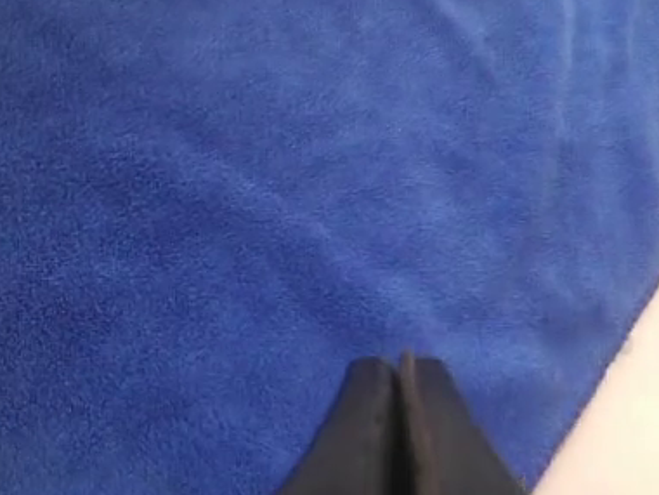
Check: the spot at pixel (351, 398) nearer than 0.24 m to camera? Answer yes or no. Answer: yes
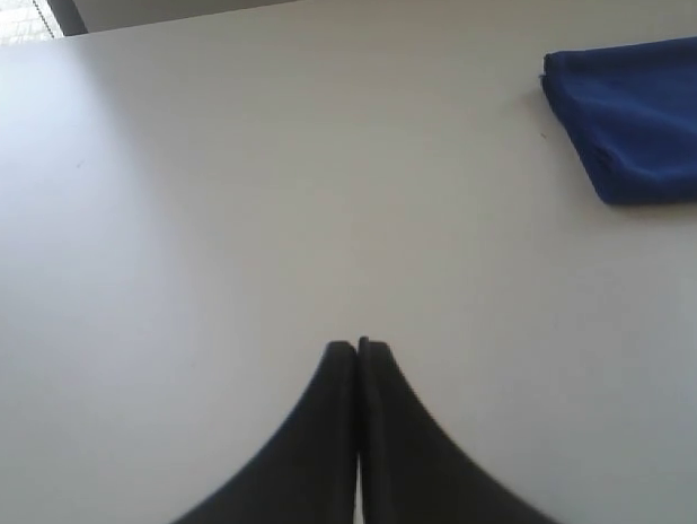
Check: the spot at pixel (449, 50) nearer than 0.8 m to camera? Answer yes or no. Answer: yes
